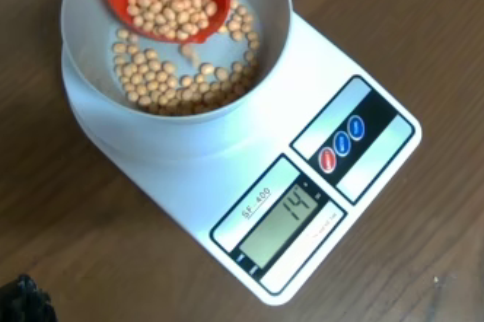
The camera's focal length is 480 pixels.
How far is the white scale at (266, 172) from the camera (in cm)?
31.1
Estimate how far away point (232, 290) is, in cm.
29.1
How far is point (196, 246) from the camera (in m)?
0.297
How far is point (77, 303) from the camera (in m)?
0.283
